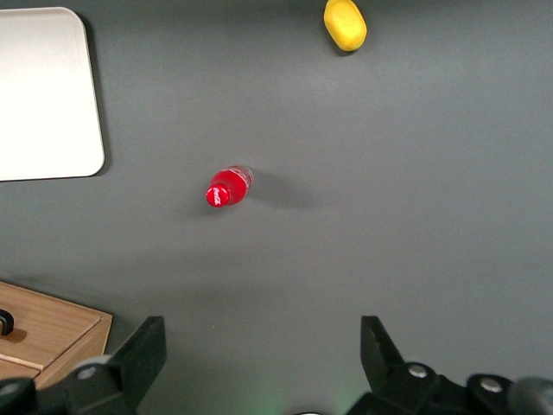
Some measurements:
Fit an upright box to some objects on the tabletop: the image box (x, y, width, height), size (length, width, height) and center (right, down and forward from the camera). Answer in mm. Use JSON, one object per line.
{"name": "red bottle", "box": [206, 166, 46, 42], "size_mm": [45, 41, 189], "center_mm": [-60, -37, 494]}

